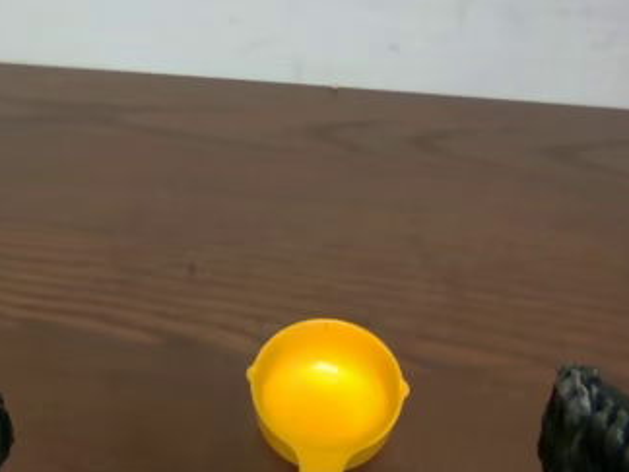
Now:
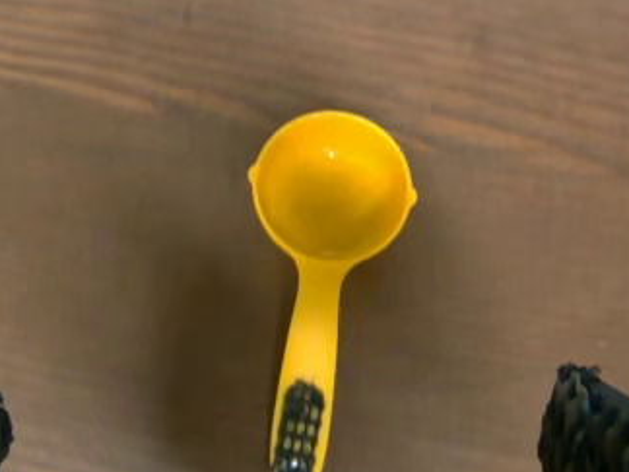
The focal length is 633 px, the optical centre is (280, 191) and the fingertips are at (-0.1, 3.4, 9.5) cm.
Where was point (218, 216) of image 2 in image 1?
[216, 430]
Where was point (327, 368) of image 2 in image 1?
out of view
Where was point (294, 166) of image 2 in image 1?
[290, 364]
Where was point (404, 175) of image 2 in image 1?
[395, 370]
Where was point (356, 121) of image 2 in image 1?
[346, 326]
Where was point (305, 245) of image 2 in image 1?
[304, 438]
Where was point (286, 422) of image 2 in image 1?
out of view
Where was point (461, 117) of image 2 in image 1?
[445, 341]
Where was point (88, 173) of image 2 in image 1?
[90, 395]
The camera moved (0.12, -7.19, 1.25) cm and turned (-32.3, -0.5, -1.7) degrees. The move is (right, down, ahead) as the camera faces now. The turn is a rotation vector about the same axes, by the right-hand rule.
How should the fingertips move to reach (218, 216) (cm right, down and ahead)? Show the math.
Match in image 1: (216, 430)
Lens distortion: small
Corrected for the turn = (216, 430) rotated by (32.3, 0.5, 1.7) degrees = (223, 59)
Parallax in y = 59 - 216 = -157 px
Pixels from centre = 59 - 191 = -132 px
Depth = (focal length * move down - pixels from centre * move ahead) / parallax = (633 * (-7.19) - (-132) * 1.25) / (-157) = (-4551.27 - (-165)) / (-157) = -4386.27 / (-157) = 27.9 cm
Right of the camera = (x - centre x) * depth / focal length = (218 - 280) * 27.9 / 633 = -2.7 cm
Down from the camera = (y - centre y) * depth / focal length = (216 - 191) * 27.9 / 633 = 1.1 cm
From the fingertips = (right, down, depth) - fingertips = (-2.7, 1.1, 27.9) - (-0.1, 3.4, 9.5) = (-2.6, -2.3, 18.4) cm
Between the fingers? no
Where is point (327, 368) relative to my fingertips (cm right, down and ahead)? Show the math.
Match in image 1: out of view, so can't triangulate
Depth ≈ 23.9 cm
Right of the camera = (x - centre x) * depth / focal length = (327 - 280) * 23.9 / 633 = 1.8 cm
Down from the camera = (y - centre y) * depth / focal length = (368 - 191) * 23.9 / 633 = 6.7 cm
From the fingertips = (right, down, depth) - fingertips = (1.8, 6.7, 23.9) - (-0.1, 3.4, 9.5) = (1.9, 3.3, 14.4) cm
Between the fingers? no
